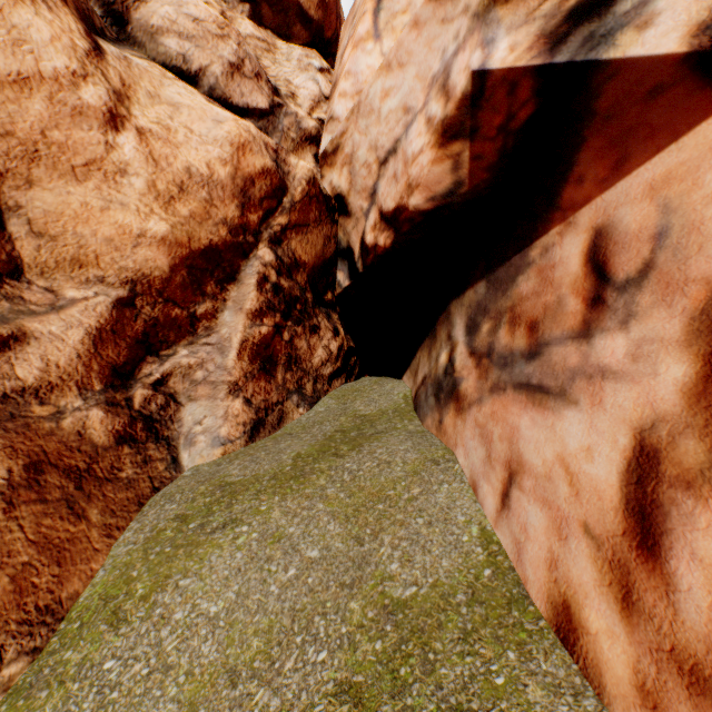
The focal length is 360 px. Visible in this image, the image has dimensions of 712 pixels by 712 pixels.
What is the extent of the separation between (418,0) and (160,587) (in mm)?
8941

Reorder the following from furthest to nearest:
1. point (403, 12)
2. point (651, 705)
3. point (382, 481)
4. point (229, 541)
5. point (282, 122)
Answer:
point (282, 122) > point (403, 12) > point (382, 481) > point (229, 541) > point (651, 705)

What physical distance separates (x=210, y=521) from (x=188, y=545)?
0.41 meters

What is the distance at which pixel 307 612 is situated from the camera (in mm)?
3498

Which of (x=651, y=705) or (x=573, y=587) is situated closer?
(x=651, y=705)

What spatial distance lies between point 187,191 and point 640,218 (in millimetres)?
5298

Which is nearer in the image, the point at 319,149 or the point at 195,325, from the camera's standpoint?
the point at 195,325

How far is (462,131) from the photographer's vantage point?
410cm

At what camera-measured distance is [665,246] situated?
98.0 inches

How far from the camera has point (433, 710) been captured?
8.75 ft

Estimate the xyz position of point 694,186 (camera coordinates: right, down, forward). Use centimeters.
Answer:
(225, -112, 236)

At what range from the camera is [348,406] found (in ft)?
26.3

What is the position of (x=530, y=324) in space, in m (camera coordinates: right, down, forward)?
(1.91, -0.35, 3.90)

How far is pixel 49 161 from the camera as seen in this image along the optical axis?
4344 millimetres

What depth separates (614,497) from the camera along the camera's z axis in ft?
8.47

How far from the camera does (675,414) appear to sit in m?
2.26

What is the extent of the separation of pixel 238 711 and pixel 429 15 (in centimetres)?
752

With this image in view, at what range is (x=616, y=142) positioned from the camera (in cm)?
302

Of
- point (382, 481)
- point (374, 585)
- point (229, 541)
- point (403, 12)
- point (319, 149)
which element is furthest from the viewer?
point (319, 149)

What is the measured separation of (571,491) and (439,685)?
1858 mm

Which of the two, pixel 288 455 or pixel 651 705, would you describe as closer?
pixel 651 705

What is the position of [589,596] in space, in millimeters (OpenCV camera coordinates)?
(1744, 1802, 2664)

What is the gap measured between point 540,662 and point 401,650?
110 cm
